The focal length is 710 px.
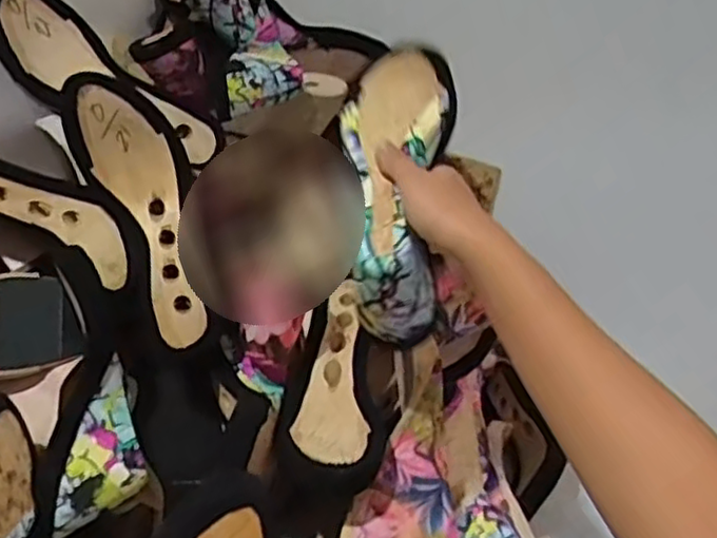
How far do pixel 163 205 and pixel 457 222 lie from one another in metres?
0.29

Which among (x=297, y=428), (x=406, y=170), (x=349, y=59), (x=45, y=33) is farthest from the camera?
(x=349, y=59)

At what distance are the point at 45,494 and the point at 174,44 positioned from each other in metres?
0.41

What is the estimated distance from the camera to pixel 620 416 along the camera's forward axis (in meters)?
0.37

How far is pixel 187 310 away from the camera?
594 millimetres

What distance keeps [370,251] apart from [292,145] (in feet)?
1.22

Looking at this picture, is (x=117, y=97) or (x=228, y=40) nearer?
(x=117, y=97)

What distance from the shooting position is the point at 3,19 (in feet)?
2.18

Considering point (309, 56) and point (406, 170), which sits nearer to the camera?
point (406, 170)

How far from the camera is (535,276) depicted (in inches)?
16.65

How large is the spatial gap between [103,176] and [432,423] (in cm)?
35.4

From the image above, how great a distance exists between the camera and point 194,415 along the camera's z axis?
0.66 meters

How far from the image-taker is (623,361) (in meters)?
0.39

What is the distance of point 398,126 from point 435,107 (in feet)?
0.10

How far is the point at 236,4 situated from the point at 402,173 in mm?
320

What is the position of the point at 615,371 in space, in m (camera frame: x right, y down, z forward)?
(0.139, 0.056, 0.385)

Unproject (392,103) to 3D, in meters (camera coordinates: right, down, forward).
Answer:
(0.026, -0.125, 0.542)

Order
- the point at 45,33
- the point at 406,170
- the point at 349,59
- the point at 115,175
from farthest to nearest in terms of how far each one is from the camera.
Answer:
the point at 349,59, the point at 45,33, the point at 115,175, the point at 406,170

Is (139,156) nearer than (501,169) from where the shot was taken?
Yes

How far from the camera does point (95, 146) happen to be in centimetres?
61.6

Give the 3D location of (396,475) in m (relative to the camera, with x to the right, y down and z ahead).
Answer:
(0.031, 0.164, 0.566)

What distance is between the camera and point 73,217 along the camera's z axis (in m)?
0.66

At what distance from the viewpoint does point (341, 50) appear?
2.836 ft
